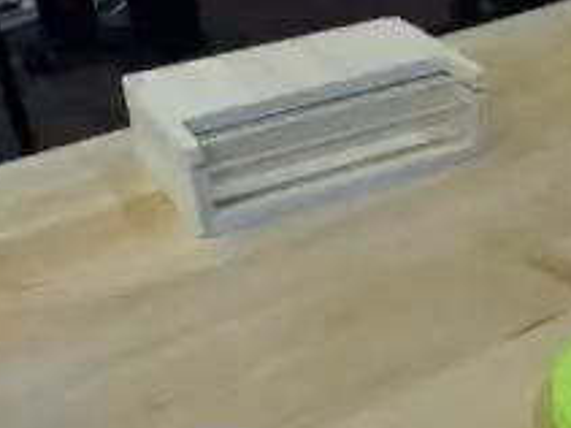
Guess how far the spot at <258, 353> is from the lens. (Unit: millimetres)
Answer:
Approx. 458 mm
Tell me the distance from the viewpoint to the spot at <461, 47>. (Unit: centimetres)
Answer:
Approx. 74.2 cm
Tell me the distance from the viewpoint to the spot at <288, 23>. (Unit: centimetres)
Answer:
Approx. 317.4 cm
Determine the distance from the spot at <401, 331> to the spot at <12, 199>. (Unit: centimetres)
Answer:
Approx. 26.0 cm
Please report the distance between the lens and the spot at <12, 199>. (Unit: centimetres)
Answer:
Approx. 60.3 cm
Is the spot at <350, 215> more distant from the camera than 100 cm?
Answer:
No
